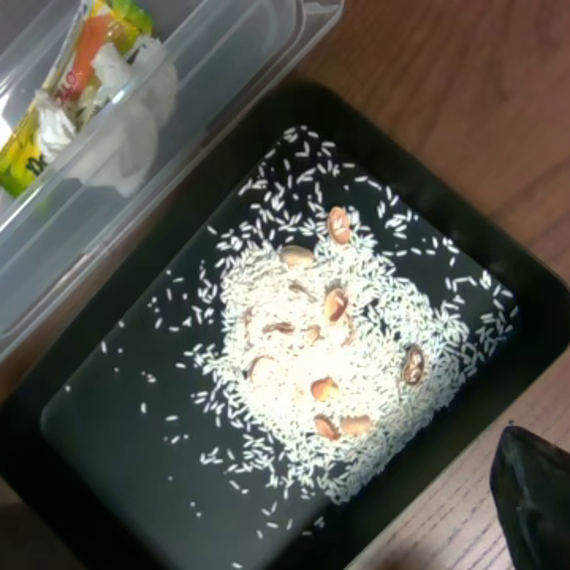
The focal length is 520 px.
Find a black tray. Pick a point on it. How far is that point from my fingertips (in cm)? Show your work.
Where the fingertips would meet: at (231, 471), depth ≈ 9.5 cm
Black tray: at (95, 452), depth ≈ 31.0 cm
Ahead = object depth - fingertip depth = 31.0 - 9.5 = 21.5 cm
Right of the fingertips ≈ -8.3 cm
Down from the fingertips ≈ 6.8 cm
Distance = √(ahead² + right² + down²) = √(21.5² + (-8.3)² + 6.8²) = 24.0 cm
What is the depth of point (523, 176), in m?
0.269
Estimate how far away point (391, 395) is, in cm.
27.8
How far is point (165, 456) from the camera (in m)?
0.302
